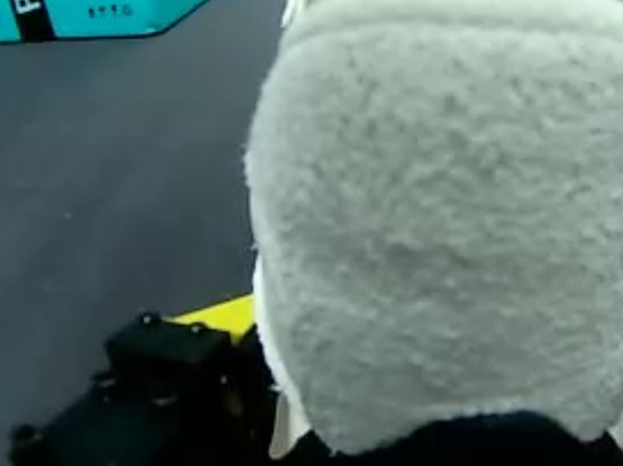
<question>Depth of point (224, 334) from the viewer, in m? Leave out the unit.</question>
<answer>0.088</answer>
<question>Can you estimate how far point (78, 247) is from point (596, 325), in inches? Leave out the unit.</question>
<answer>7.5</answer>
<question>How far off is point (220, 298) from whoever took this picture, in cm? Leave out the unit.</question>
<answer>16.5</answer>
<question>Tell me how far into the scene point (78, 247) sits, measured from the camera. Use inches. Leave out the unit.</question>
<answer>7.5</answer>
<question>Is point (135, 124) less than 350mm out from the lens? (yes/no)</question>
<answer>yes</answer>
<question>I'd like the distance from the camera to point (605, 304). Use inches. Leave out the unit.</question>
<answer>2.2</answer>
